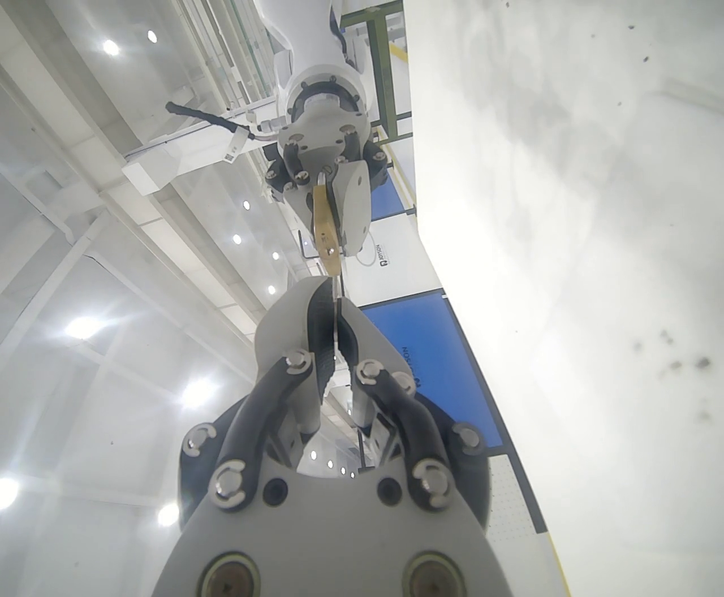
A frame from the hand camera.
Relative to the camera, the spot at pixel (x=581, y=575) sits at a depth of 28 cm.
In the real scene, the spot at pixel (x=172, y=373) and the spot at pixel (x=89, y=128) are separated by 281 cm, point to point.
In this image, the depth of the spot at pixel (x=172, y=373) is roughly 327 cm.
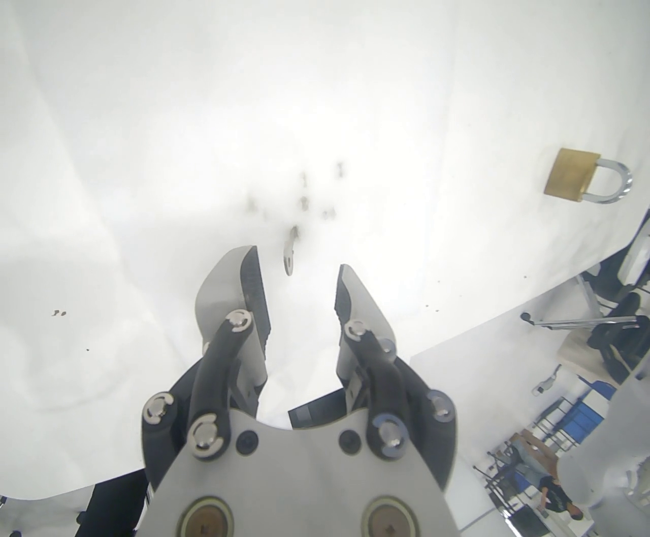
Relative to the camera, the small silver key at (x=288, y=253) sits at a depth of 16 cm.
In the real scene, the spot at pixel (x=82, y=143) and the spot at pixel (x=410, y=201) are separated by 19 cm, point to point.
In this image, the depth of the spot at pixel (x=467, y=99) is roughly 15 cm.
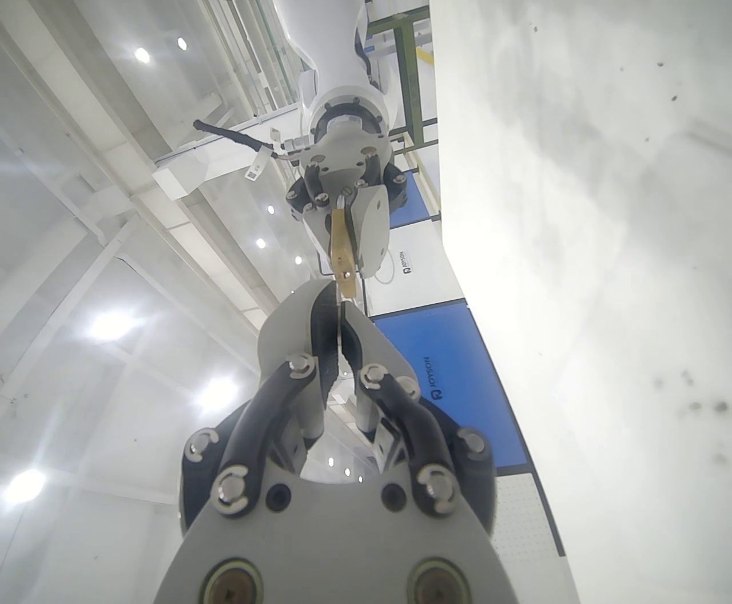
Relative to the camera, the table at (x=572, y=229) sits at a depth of 24 cm.
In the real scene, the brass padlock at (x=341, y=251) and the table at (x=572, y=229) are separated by 24 cm, point to point.
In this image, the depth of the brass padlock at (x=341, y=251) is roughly 15 cm.
